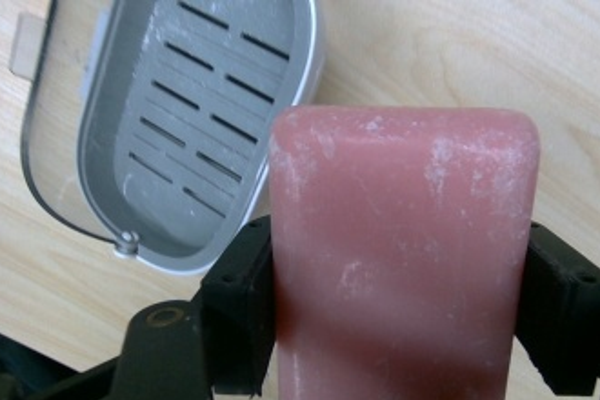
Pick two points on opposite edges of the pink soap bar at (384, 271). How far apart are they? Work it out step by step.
Physical span ≈ 4.9 cm
Edges: (275, 271), (520, 271)
Apparent span = 520 - 275 = 245 px
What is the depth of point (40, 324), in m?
0.23
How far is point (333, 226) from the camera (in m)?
0.07
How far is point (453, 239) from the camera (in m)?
0.07
